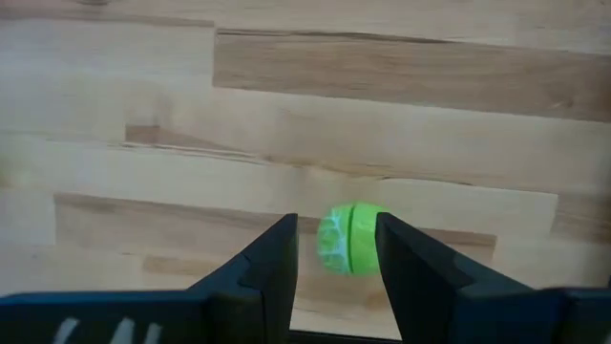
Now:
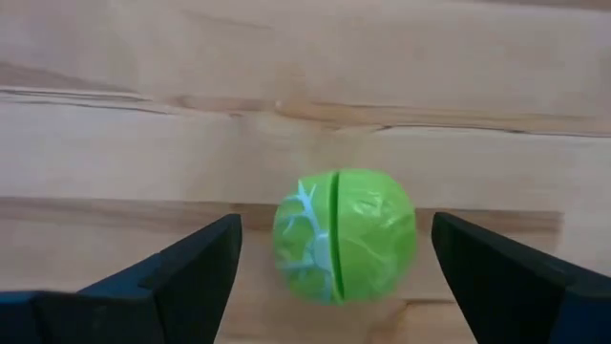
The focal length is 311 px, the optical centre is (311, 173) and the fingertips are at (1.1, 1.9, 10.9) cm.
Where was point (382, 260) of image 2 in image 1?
[372, 253]
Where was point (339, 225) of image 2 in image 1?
[352, 234]
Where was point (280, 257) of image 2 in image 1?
[320, 248]
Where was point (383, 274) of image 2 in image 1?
[373, 261]
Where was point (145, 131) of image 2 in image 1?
[248, 173]
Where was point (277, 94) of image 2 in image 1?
[324, 156]
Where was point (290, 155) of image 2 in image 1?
[329, 191]
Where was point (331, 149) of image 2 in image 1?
[353, 189]
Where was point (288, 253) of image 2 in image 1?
[325, 247]
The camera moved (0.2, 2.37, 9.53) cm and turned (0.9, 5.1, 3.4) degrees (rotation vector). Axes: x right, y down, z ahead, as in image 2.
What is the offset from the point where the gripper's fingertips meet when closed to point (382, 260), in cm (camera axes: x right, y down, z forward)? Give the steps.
Match in image 1: (372, 253)
Lens distortion: small
Without the rotation = (372, 253) rotated by (-0.9, -5.1, -3.4) degrees = (349, 254)
Disparity in x = 349 − 382 = -33 px
Pixels from centre = 349 − 311 = 38 px
Depth = (focal length × move right − pixels from centre × move ahead) ÷ disparity = (311 × 0.2 − 38 × 9.53) ÷ (-33) = (62.2 − 362.14) ÷ (-33) = -299.94 ÷ (-33) = 9.1 cm
Right of the camera = (x − centre x) × depth ÷ focal length = (382 − 311) × 9.1 ÷ 311 = 2.1 cm
Down from the camera = (y − centre y) × depth ÷ focal length = (260 − 173) × 9.1 ÷ 311 = 2.5 cm
From the fingertips = (right, down, depth) − fingertips = (2.1, 2.5, 9.1) − (1.1, 1.9, 10.9) = (1.0, 0.6, -1.8) cm
Is that point where the fingertips would close? yes
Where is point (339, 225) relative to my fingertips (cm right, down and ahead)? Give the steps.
Match in image 1: (352, 234)
Lens distortion: small
Without the rotation = (352, 234) rotated by (-0.9, -5.1, -3.4) degrees = (328, 237)
Disparity in y = 237 − 225 = 12 px
Pixels from centre = 237 − 173 = 64 px
Depth = (focal length × move down − pixels from centre × move ahead) ÷ disparity = (311 × 2.37 − 64 × 9.53) ÷ 12 = (737.07 − 609.92) ÷ 12 = 127.15 ÷ 12 = 10.6 cm
Right of the camera = (x − centre x) × depth ÷ focal length = (339 − 311) × 10.6 ÷ 311 = 1.0 cm
Down from the camera = (y − centre y) × depth ÷ focal length = (225 − 173) × 10.6 ÷ 311 = 1.8 cm
From the fingertips = (right, down, depth) − fingertips = (1.0, 1.8, 10.6) − (1.1, 1.9, 10.9) = (-0.1, -0.1, -0.3) cm
Is that point where the fingertips would close? yes
